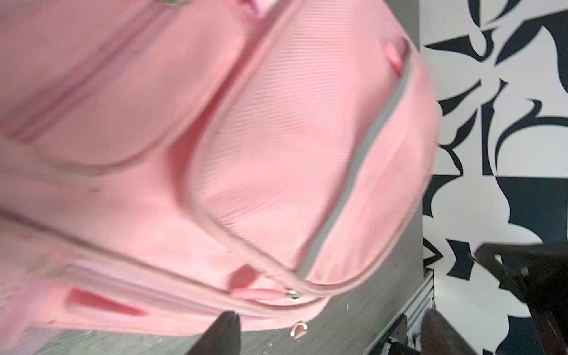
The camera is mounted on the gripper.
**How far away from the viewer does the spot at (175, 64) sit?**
roughly 129 mm

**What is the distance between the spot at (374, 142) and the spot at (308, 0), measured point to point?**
roughly 101 mm

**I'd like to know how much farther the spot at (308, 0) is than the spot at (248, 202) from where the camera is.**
roughly 24 mm

